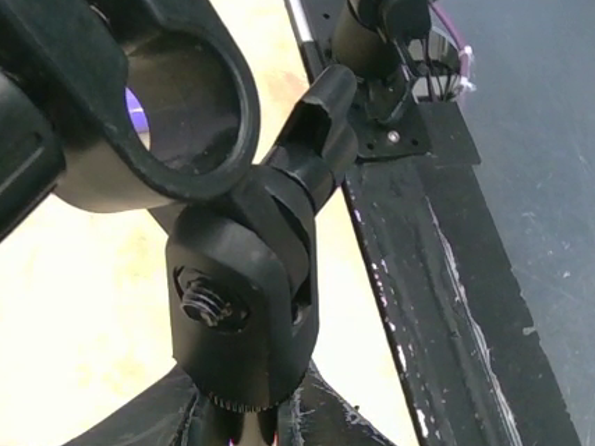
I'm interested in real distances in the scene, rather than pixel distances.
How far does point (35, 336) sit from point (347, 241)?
0.744ft

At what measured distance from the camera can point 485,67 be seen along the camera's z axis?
0.566m

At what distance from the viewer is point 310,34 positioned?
539 millimetres

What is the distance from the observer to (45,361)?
1.206ft

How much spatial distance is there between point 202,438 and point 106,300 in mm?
327

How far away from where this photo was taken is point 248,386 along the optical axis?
0.095m

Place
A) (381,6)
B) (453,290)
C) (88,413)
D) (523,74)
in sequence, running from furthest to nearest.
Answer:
1. (523,74)
2. (453,290)
3. (381,6)
4. (88,413)

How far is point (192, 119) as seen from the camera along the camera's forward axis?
7.8 cm

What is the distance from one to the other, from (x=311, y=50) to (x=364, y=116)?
0.270 feet

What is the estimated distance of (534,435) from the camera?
40.8cm

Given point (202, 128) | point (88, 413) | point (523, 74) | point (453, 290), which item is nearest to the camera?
point (202, 128)

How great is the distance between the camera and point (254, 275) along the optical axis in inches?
3.09

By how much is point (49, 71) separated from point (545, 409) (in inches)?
17.16

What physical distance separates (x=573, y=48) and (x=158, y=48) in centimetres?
62.6

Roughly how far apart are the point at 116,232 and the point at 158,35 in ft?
1.201

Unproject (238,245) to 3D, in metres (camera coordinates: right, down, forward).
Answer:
(-0.008, 0.003, 0.079)

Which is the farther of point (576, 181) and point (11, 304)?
point (576, 181)

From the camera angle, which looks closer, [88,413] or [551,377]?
[88,413]

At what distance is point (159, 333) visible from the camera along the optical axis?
39.1 cm

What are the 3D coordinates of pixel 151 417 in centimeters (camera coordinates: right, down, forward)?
(-2.2, 2.9, 8.8)

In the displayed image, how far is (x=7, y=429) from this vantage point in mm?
345

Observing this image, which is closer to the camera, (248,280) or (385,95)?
(248,280)

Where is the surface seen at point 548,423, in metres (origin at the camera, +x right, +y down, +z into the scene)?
(0.175, 0.140, 0.414)
